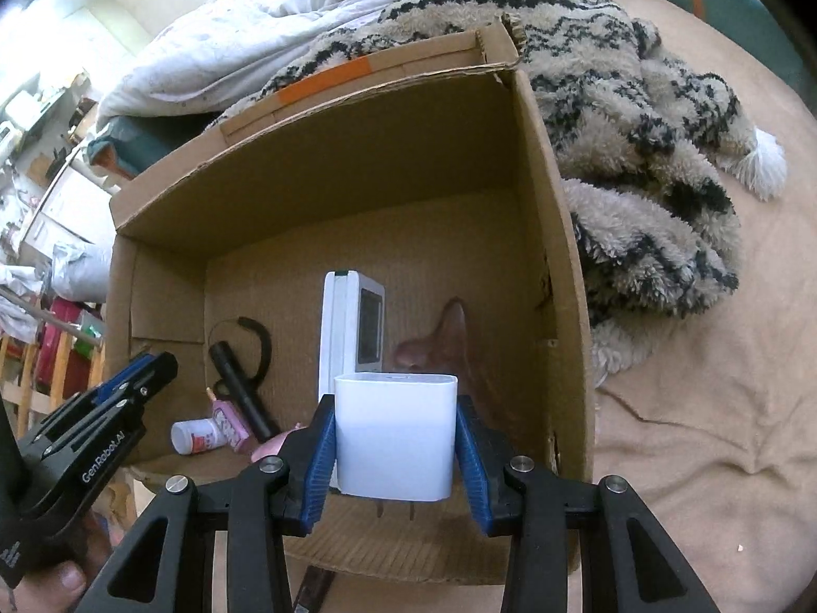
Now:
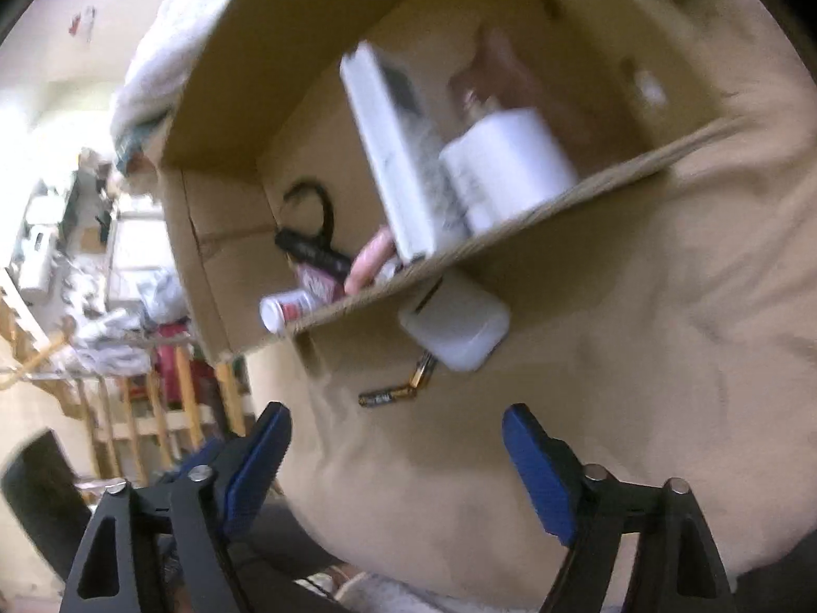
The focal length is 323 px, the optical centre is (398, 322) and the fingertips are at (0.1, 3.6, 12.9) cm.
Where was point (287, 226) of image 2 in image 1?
[224, 341]
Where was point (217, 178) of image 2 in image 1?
[166, 268]
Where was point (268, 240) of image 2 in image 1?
[195, 352]
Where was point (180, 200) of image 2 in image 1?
[127, 276]
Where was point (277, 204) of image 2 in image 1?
[213, 319]
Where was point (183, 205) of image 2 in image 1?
[128, 285]
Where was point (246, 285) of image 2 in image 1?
[163, 395]
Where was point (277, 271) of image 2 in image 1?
[195, 390]
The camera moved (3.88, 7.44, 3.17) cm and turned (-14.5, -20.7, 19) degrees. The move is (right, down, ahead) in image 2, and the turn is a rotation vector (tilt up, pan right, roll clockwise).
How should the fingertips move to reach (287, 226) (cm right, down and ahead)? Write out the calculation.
Same point in image 1: (224, 341)
Lens distortion: too large to triangulate
Depth by eye: about 25.7 cm
Right of the camera: about -9.5 cm
Down from the camera: about -8.3 cm
Offset = (right, down, depth) - fingertips = (-9.5, -8.3, 25.7) - (0.1, 3.6, 12.9) = (-9.6, -11.9, 12.8) cm
Would the fingertips close on that exact spot? no
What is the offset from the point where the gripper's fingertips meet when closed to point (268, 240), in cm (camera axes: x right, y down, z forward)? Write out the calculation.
Same point in image 1: (195, 352)
Lens distortion: too large to triangulate
Depth by eye: about 26.6 cm
Right of the camera: about -11.6 cm
Down from the camera: about -7.4 cm
Offset = (right, down, depth) - fingertips = (-11.6, -7.4, 26.6) - (0.1, 3.6, 12.9) = (-11.7, -11.0, 13.7) cm
Would the fingertips close on that exact spot? no
